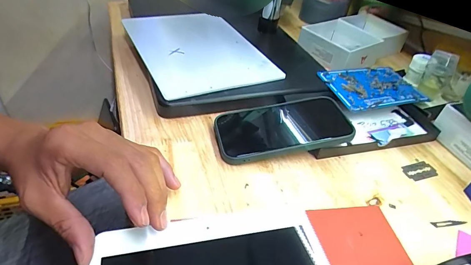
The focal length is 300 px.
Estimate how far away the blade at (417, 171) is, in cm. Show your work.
Edge pixels: (405, 175), (434, 168)
Actual size ≈ 3.3 cm
Apparent size = √((434 − 405)² + (175 − 168)²) = 30 px
Distance from the camera = focal length × actual size ÷ apparent size = 300 × 3.3 ÷ 30 = 33.0 cm
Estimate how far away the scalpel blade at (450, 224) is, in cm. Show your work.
Edge pixels: (432, 225), (466, 221)
Actual size ≈ 3.3 cm
Apparent size = √((466 − 432)² + (225 − 221)²) = 34 px
Distance from the camera = focal length × actual size ÷ apparent size = 300 × 3.3 ÷ 34 = 29.1 cm
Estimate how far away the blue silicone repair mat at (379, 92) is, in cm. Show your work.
Edge pixels: (317, 72), (428, 100)
Actual size ≈ 16.3 cm
Apparent size = √((428 − 317)² + (100 − 72)²) = 114 px
Distance from the camera = focal length × actual size ÷ apparent size = 300 × 16.3 ÷ 114 = 42.9 cm
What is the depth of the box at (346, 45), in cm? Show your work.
Edge pixels: (297, 43), (408, 32)
Actual size ≈ 19.6 cm
Apparent size = √((408 − 297)² + (43 − 32)²) = 112 px
Distance from the camera = focal length × actual size ÷ apparent size = 300 × 19.6 ÷ 112 = 52.5 cm
